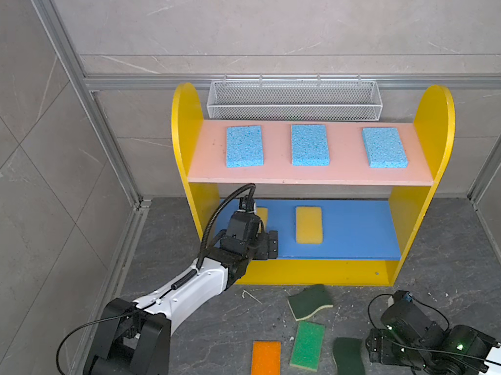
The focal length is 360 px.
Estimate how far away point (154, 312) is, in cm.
48.7
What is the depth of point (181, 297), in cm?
53.3
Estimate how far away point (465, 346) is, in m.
0.543
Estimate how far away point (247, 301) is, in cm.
97.9
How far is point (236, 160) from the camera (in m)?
0.712
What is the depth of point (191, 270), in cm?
58.4
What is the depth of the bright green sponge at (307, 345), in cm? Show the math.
Edge pixels: (302, 368), (312, 322)
Actual size ≈ 11.6 cm
Apparent size = √((312 - 302)² + (368 - 322)²) = 47 px
Distance = focal length × actual size / apparent size = 360 × 11.6 / 47 = 88.9 cm
